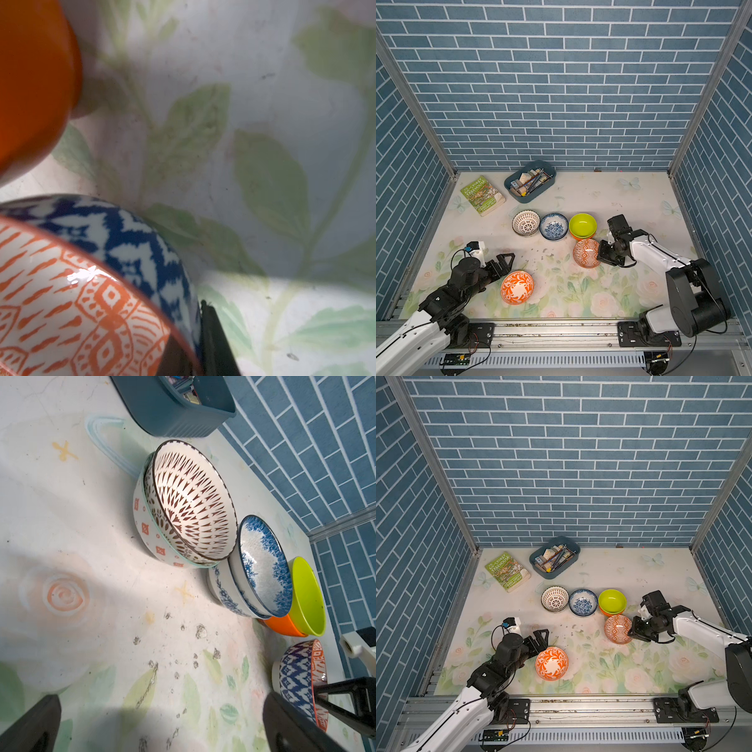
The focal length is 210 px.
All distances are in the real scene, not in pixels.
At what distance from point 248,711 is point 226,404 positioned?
50.9cm

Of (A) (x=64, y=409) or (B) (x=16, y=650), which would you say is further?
(A) (x=64, y=409)

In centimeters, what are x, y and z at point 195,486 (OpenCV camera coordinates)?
(0.7, -8.4, 25.6)

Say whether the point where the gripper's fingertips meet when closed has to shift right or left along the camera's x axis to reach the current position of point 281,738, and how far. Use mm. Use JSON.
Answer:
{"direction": "right", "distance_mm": 47}

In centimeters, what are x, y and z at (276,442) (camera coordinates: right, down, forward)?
(22.7, -29.7, 60.8)

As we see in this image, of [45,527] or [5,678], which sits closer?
[5,678]

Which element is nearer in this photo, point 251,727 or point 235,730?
point 235,730

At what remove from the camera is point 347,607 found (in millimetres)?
763

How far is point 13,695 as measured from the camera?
109mm

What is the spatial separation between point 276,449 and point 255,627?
1.601 ft

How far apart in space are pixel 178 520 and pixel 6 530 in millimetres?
171

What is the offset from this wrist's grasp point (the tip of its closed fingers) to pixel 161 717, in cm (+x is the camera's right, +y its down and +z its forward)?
(-1.2, 7.2, 8.7)

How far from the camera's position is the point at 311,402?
0.536 meters

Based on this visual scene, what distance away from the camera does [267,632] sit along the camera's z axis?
1.251ft

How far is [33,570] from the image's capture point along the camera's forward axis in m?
0.142

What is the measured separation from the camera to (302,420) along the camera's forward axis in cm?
56.6

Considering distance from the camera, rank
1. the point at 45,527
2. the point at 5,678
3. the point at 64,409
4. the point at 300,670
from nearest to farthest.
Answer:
the point at 5,678
the point at 45,527
the point at 64,409
the point at 300,670

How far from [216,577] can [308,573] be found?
20.5 centimetres

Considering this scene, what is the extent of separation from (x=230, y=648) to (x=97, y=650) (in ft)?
0.622

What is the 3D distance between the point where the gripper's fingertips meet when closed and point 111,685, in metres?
0.087

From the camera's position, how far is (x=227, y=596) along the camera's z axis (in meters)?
0.251

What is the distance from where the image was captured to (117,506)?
0.723ft

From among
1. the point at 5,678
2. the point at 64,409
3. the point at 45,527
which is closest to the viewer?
the point at 5,678

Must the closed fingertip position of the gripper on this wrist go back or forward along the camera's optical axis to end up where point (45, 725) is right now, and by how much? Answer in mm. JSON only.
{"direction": "back", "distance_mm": 19}

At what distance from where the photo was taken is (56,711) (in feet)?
0.271

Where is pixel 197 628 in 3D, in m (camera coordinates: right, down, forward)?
(0.010, 0.074, 0.253)

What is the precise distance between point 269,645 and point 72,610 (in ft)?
1.075
